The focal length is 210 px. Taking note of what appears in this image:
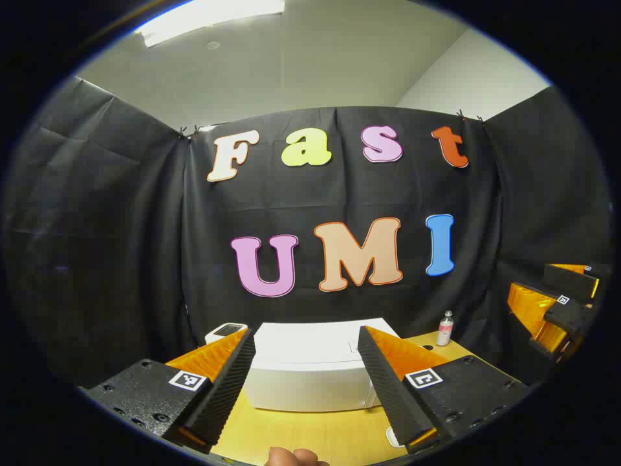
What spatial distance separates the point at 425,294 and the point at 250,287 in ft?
2.483

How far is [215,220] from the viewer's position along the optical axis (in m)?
0.865

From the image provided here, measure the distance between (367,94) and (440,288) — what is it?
1.669m

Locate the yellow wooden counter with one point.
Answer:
(306, 437)

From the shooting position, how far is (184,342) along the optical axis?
0.772m

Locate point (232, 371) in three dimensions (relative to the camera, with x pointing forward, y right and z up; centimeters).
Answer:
(8.4, -4.3, -8.6)

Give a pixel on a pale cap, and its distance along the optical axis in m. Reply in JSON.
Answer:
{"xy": [448, 314], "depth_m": 0.616}

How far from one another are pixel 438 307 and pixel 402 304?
0.196 meters

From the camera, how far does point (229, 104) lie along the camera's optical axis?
1.163 metres

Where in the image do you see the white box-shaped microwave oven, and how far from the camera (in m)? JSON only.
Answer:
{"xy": [309, 369], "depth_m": 0.351}

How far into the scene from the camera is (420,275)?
76.5 cm

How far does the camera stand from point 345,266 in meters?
0.795

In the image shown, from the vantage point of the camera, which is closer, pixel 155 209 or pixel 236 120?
pixel 155 209

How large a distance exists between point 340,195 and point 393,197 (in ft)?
0.746

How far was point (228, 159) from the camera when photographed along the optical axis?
2.960ft

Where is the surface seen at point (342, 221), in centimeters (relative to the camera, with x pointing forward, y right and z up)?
(82.3, 12.9, 5.2)

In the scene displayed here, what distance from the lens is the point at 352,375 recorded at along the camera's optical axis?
14.31 inches

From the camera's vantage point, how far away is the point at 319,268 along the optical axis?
0.806 metres

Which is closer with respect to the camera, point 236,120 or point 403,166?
point 403,166
